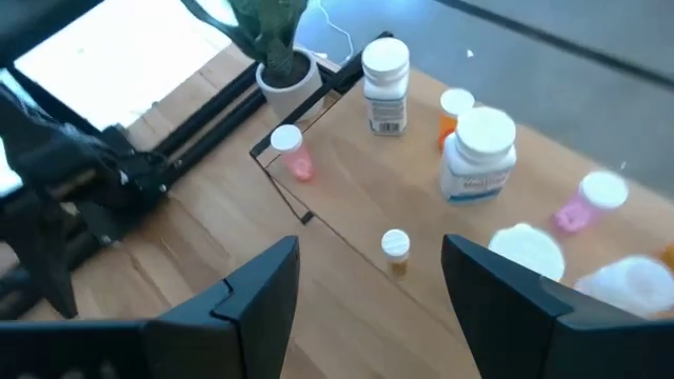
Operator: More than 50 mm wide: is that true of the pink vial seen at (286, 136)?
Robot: no
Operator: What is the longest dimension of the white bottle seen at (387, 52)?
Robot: 91 mm
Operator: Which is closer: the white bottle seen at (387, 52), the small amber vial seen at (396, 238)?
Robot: the small amber vial
